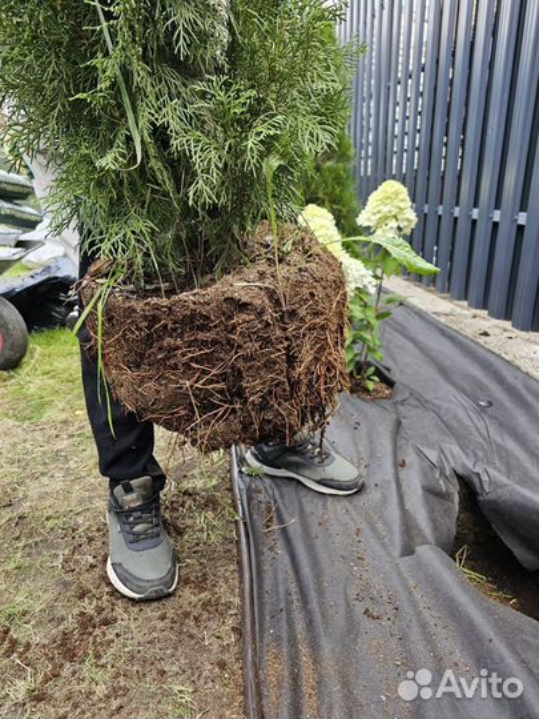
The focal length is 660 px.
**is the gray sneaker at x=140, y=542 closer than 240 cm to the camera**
Yes

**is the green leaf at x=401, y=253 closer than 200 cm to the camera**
Yes

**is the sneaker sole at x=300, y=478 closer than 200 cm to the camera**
Yes

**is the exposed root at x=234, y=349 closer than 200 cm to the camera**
Yes

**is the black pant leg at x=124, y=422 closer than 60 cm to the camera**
No

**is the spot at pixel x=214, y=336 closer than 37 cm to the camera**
No

